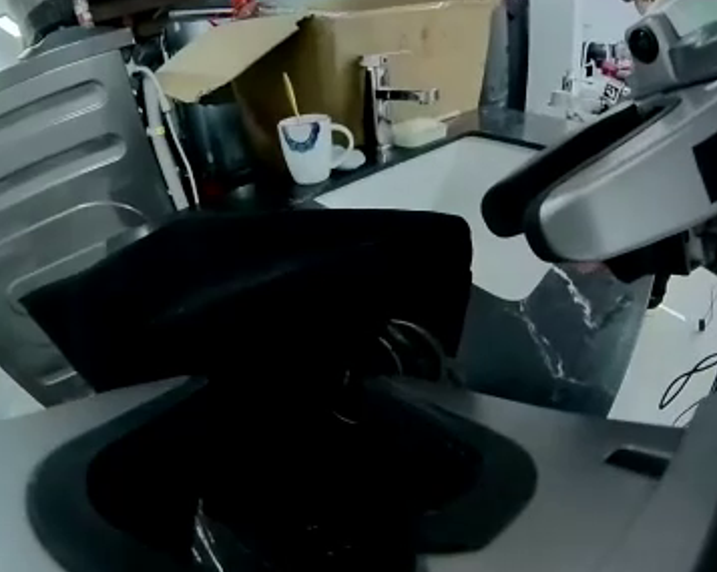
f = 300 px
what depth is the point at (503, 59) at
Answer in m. 1.212
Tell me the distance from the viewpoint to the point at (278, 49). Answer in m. 0.454
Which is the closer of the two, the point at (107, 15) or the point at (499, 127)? point at (499, 127)
